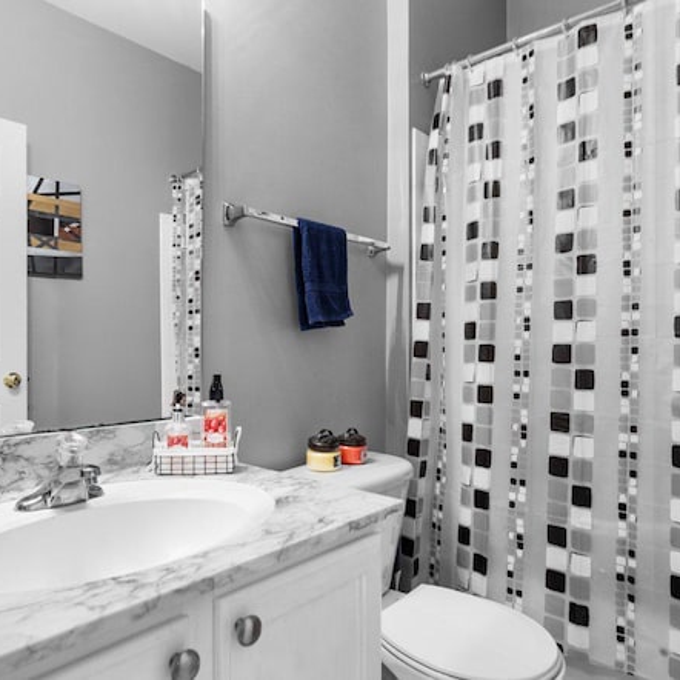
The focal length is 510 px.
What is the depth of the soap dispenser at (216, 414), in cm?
118.8
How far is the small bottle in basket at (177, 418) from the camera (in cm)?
115.7
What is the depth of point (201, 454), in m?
1.104
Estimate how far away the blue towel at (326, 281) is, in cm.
159.4
